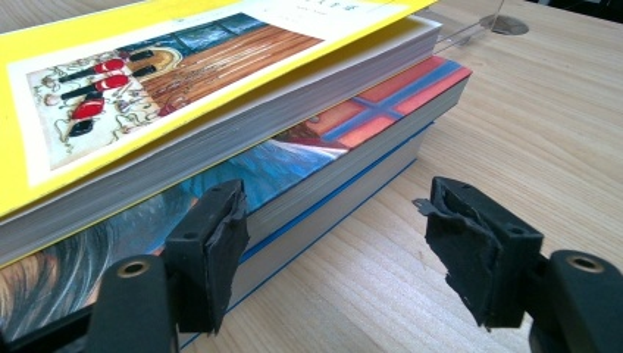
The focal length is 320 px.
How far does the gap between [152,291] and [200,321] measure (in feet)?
0.052

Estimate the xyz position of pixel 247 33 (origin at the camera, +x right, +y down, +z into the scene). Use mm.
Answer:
(-32, -73, 162)

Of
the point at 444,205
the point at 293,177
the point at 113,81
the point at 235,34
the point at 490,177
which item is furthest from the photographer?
the point at 490,177

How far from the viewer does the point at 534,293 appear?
0.065m

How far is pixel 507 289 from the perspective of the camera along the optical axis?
0.226ft

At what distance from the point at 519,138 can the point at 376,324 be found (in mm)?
159

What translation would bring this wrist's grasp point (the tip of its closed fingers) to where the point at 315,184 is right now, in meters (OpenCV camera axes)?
(-0.007, -0.003, 0.011)

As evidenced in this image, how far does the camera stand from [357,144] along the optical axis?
0.126 m

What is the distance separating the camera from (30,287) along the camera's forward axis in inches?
3.58

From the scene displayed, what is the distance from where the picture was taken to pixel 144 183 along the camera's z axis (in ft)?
0.356

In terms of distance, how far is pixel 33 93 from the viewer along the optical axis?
0.132 metres

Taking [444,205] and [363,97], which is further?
[363,97]

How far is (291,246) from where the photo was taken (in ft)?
0.463

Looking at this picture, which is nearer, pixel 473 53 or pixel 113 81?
pixel 113 81

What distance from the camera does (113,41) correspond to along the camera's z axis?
16.3 cm

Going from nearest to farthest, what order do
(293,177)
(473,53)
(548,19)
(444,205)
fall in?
(444,205), (293,177), (473,53), (548,19)

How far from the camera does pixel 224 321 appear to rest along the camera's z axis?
5.25 inches

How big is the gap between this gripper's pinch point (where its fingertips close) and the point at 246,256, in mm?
40

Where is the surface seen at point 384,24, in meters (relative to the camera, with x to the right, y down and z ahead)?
(0.033, -0.068, 0.142)

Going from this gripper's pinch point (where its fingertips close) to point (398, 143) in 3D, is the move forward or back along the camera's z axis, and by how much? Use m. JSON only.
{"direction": "forward", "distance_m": 0.042}

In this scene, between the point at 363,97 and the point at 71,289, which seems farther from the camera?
the point at 363,97

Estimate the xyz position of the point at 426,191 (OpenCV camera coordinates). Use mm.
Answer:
(66, 9, 180)

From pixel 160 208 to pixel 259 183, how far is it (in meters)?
0.035

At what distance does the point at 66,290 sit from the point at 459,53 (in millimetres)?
315

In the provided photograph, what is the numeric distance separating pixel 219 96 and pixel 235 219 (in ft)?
0.179

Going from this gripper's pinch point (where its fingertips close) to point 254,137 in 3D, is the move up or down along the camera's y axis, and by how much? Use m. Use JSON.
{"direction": "up", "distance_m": 0.022}

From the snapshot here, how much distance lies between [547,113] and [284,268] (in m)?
0.217
